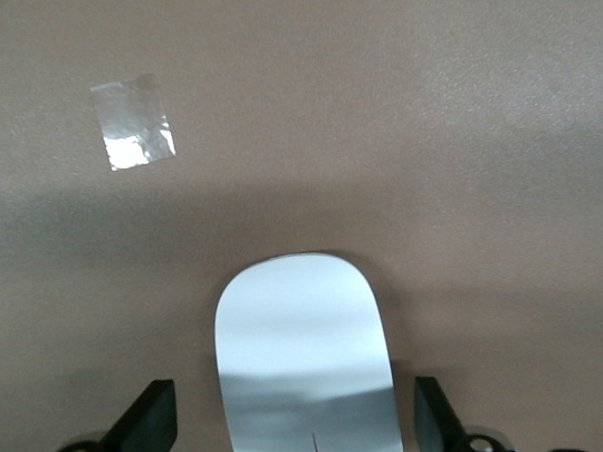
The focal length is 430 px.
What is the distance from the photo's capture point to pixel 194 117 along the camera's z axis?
0.15m

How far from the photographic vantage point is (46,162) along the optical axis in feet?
0.52

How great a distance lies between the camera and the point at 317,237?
0.16 metres

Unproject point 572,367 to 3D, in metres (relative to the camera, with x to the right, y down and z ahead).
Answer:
(0.102, 0.054, 0.157)

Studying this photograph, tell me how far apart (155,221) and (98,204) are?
0.02 metres

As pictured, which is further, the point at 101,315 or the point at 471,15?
the point at 101,315

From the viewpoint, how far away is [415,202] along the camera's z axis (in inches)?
5.99

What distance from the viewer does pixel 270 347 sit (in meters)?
0.15

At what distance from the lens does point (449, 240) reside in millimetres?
153

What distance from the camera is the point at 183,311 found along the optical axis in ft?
0.53

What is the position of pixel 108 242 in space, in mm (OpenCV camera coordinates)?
(-70, 6, 160)

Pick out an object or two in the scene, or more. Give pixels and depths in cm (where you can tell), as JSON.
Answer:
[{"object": "clear tape scrap", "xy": [131, 121]}, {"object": "white oval mouse", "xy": [304, 366], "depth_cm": 14.9}]

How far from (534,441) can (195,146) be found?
0.17 metres

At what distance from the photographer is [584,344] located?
15.6 centimetres

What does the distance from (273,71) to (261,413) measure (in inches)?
4.65

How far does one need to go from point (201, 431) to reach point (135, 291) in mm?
60
